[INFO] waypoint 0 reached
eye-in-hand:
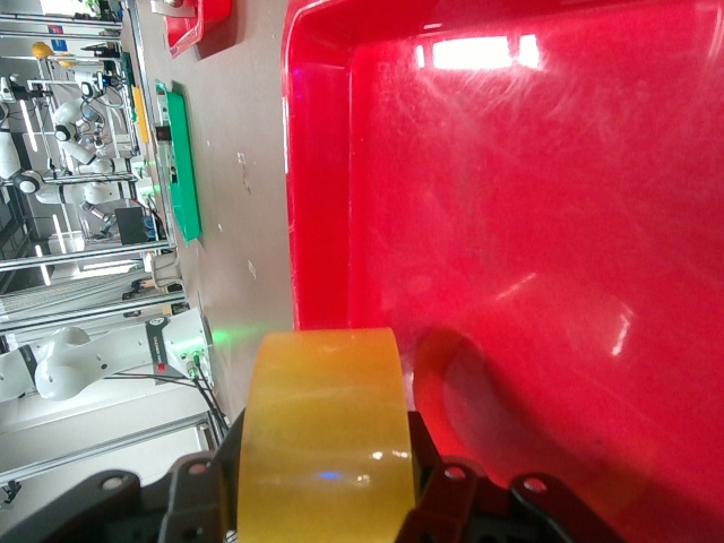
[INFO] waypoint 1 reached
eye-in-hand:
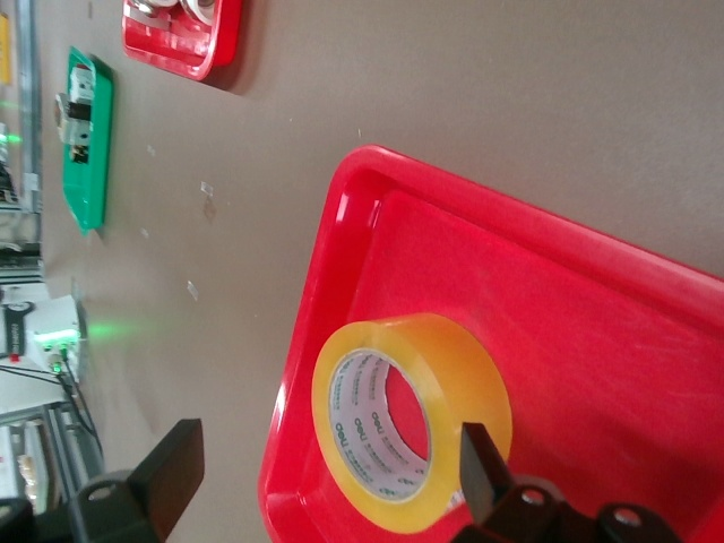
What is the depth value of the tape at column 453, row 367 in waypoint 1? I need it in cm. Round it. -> 22
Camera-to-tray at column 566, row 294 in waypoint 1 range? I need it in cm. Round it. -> 20
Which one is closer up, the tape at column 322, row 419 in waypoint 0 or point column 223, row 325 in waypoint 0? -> tape at column 322, row 419 in waypoint 0
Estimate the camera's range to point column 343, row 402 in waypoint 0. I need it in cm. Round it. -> 13
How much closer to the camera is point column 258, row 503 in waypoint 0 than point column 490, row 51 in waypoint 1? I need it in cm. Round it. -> 11
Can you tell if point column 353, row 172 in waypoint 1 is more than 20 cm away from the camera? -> yes
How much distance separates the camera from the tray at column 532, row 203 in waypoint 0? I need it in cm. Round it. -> 13
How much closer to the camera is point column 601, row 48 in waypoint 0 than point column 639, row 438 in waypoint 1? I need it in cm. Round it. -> 8
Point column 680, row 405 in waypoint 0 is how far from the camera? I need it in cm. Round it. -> 10
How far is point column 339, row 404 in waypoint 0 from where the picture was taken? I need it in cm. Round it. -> 13
